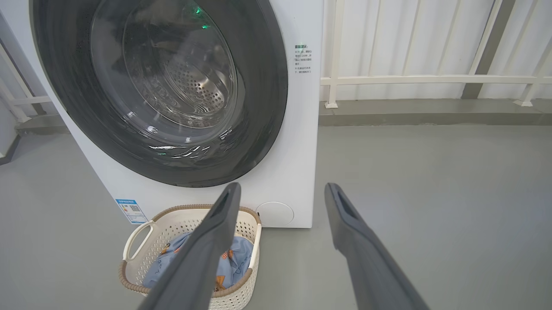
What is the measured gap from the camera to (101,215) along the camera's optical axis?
725mm

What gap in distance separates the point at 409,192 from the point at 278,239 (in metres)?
0.470

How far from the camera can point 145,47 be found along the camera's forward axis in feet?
1.366

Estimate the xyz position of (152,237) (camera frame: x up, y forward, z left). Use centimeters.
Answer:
(-20.2, 50.7, 29.4)

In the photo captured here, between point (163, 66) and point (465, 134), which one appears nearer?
point (163, 66)

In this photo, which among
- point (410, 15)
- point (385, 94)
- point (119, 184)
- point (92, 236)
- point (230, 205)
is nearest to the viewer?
point (230, 205)

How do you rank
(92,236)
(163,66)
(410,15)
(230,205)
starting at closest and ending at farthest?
(230,205) → (163,66) → (92,236) → (410,15)

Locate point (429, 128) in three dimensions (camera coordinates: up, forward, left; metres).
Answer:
(0.130, 1.107, -0.811)

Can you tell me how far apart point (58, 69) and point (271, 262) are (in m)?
0.608

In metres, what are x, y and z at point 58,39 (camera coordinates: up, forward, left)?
(0.202, 0.358, 0.384)

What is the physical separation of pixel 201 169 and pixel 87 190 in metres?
0.726

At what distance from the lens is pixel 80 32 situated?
0.364 metres

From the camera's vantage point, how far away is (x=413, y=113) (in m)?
1.147

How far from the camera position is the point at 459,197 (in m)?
0.677

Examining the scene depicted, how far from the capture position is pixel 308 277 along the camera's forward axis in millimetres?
500

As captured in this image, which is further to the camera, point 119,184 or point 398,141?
point 398,141

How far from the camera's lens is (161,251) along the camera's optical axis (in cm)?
52.7

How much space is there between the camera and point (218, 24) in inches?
12.94

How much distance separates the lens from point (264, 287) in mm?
489

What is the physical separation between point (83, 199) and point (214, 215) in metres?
1.033

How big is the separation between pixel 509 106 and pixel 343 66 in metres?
0.949

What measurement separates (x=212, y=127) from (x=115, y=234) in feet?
1.655

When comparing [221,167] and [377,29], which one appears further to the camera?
[377,29]
